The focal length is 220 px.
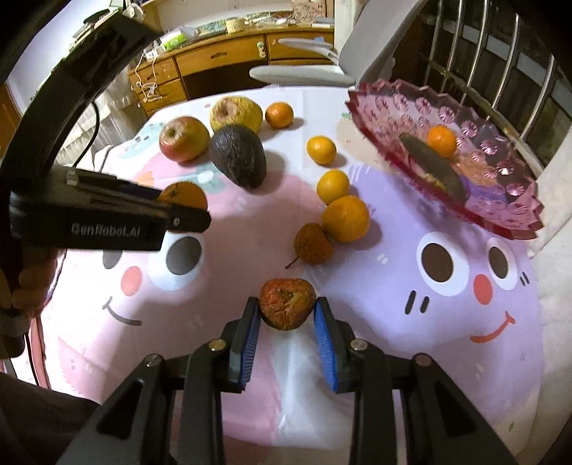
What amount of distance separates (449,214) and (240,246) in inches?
8.96

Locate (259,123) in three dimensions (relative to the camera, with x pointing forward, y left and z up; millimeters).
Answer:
(252, 36, 160)

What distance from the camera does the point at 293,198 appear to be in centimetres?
21.4

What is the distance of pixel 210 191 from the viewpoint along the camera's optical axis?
229 millimetres

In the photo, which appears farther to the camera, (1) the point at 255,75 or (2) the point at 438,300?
(1) the point at 255,75

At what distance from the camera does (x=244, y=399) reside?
134 millimetres

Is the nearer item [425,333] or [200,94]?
[425,333]

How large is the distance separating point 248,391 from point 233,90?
5.115 feet

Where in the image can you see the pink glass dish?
(501,168)

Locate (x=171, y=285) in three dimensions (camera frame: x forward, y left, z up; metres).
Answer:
(0.181, 0.107, -0.037)

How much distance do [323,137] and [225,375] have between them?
23.2 centimetres

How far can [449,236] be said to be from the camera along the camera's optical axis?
0.596ft

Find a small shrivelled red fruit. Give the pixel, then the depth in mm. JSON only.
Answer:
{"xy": [287, 303], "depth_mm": 102}

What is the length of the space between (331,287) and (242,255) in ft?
0.268

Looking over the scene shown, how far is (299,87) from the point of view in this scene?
0.348 metres

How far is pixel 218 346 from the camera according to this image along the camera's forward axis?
3.04 inches

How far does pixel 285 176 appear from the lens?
0.752 feet

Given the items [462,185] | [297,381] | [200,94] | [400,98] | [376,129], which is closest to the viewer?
[297,381]

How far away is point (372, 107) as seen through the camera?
216 millimetres
